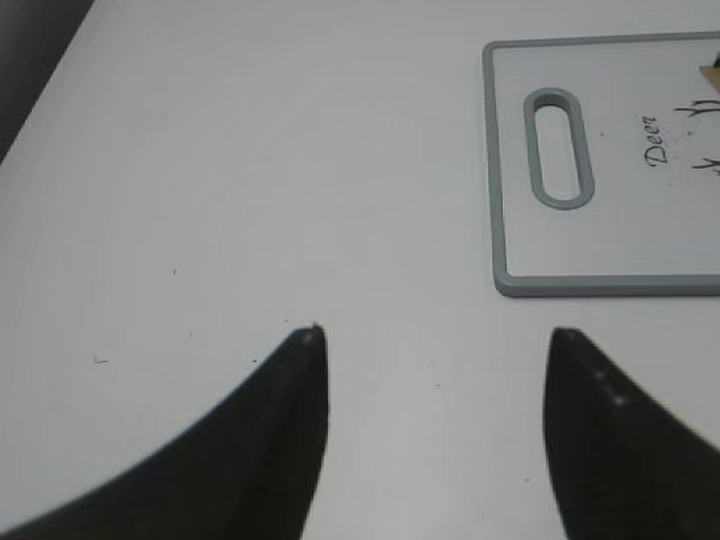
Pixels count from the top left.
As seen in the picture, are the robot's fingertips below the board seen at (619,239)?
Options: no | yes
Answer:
yes
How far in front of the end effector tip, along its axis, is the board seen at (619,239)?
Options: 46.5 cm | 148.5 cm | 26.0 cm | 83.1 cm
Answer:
26.0 cm
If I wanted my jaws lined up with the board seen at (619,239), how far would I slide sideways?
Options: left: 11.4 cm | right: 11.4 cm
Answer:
right: 11.4 cm
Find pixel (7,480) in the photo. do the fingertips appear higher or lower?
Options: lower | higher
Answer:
higher
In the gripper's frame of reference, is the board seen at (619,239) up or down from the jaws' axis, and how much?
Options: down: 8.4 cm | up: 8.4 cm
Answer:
down: 8.4 cm
